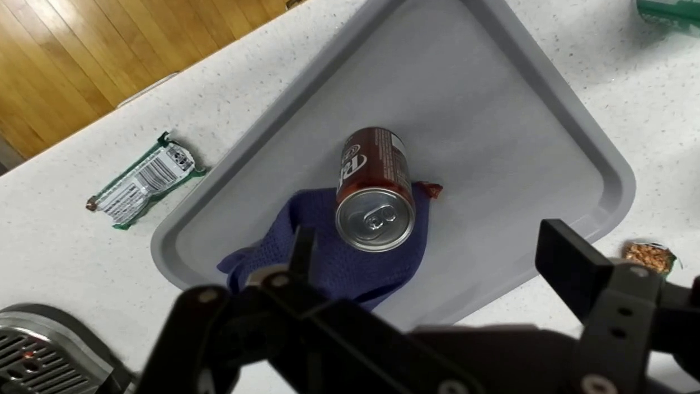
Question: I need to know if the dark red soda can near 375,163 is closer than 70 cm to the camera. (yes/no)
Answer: yes

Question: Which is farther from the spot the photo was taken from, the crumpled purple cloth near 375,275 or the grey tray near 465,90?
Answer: It would be the crumpled purple cloth.

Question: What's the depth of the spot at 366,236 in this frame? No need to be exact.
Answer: Its depth is about 29 cm.

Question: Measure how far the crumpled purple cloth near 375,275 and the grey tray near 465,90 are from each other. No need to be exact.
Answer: Roughly 18 cm in a straight line.

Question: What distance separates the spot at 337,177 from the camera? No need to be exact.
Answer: The depth is 38 cm.

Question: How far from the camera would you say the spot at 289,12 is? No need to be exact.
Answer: 31 cm.

